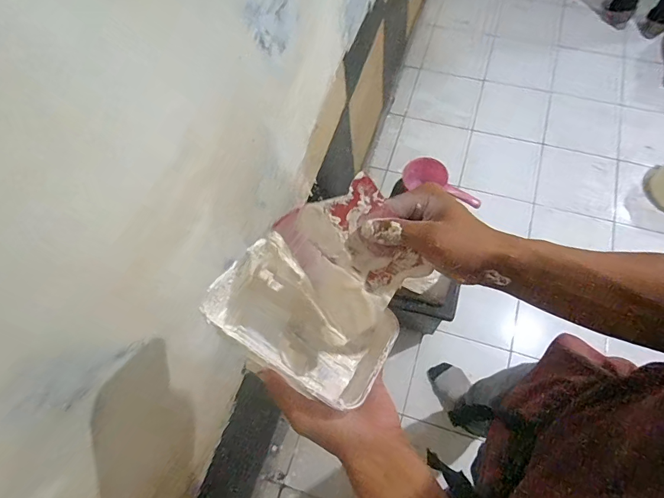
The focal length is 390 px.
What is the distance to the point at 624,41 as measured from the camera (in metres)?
1.603

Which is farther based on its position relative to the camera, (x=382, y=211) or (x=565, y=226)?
(x=565, y=226)

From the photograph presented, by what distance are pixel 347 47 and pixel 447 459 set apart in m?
1.147

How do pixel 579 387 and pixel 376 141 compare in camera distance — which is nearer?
pixel 579 387

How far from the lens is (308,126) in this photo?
0.843 meters

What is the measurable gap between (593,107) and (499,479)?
5.547 ft

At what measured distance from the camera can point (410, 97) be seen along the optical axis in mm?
1688

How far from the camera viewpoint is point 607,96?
5.016 feet

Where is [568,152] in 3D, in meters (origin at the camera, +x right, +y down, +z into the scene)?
(0.899, -0.367, 1.441)

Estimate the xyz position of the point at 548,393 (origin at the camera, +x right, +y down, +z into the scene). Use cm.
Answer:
(24.2, 16.0, 42.5)

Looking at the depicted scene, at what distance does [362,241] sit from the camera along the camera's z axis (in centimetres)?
34.3

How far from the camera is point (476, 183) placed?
1.540m

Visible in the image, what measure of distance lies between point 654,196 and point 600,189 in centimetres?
17.1

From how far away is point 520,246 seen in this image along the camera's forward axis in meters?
0.328

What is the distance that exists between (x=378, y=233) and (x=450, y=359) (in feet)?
3.416

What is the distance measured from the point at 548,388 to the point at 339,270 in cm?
28.3

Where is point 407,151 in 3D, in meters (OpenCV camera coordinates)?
(0.298, -0.382, 1.529)

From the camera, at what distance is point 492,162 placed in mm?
1495

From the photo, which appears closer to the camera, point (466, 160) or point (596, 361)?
point (596, 361)

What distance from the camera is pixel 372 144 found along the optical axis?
1.523 metres

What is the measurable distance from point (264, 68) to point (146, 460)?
0.604 meters

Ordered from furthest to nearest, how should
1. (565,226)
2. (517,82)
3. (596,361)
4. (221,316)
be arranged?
(517,82) > (565,226) > (596,361) > (221,316)

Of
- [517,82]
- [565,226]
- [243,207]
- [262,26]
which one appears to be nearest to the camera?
[262,26]
